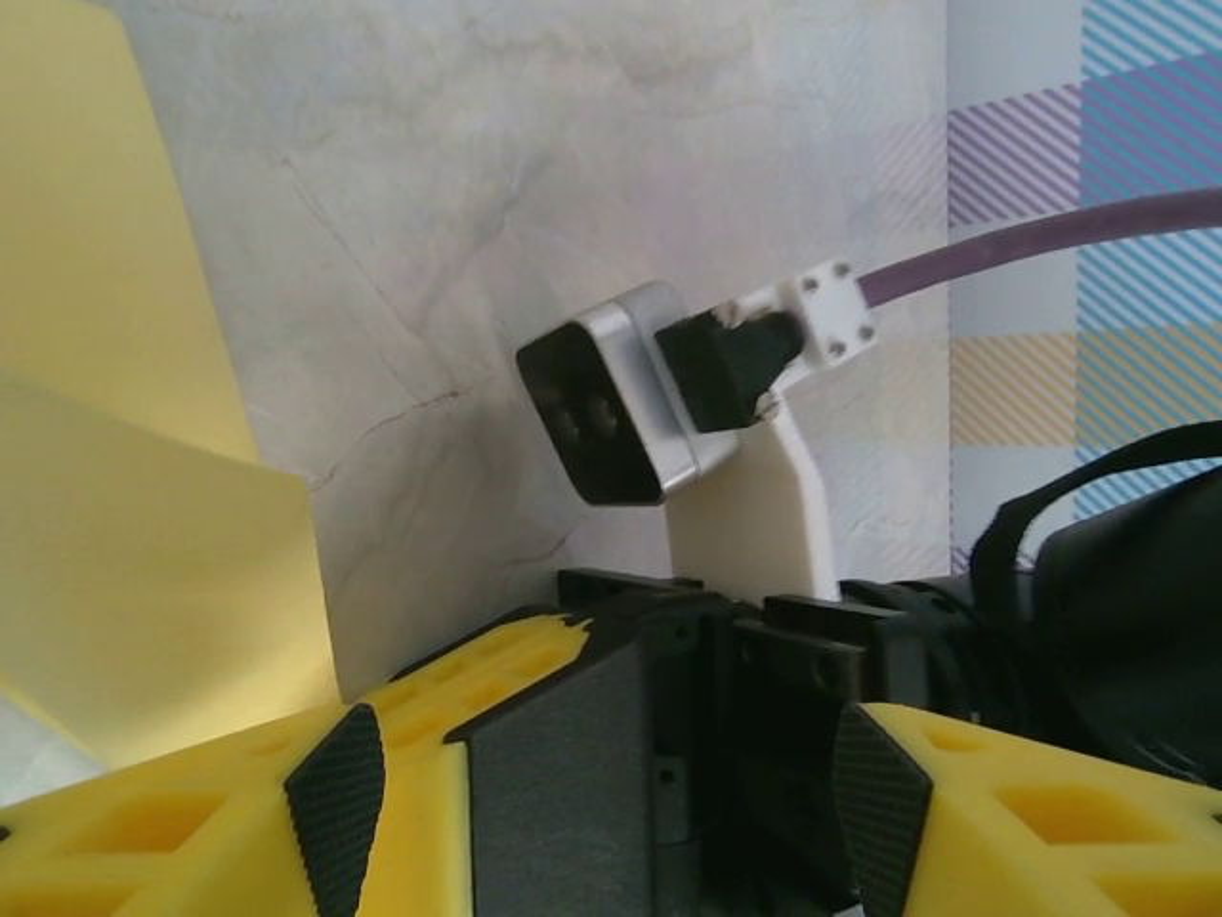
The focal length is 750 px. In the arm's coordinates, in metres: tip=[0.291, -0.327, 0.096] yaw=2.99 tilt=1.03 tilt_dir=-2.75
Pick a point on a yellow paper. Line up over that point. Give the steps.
Yellow paper: at (163, 621)
Spot straight below the gripper: (266, 655)
Offset right in the picture ≈ -0.018 m
Offset up in the picture ≈ 0.009 m
Picture right, in the arm's axes = (cos(yaw), sin(yaw)) = (cos(2.99), sin(2.99)) = (-0.989, 0.151)
Picture up, in the arm's axes = (-sin(yaw), cos(yaw)) = (-0.151, -0.989)
Move = offset right × picture right + offset up × picture up = -0.018 × (-0.989, 0.151) + 0.009 × (-0.151, -0.989) = (0.016, -0.012) m
New position = tip + move = (0.291, -0.327) + (0.016, -0.012) = (0.307, -0.339) m
Distance to move = √(0.016² + (-0.012)²) = 0.02000 m
Already lined up (within 0.02 m)? 0.02000 ≥ 0.02, so no
